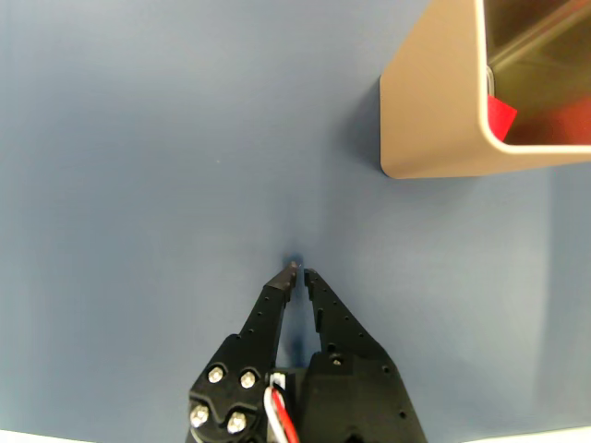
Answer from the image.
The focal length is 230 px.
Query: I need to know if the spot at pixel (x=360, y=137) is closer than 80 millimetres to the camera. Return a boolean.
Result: False
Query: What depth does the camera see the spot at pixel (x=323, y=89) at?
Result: ~153 millimetres.
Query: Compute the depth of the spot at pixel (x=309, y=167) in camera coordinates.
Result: ~154 millimetres.
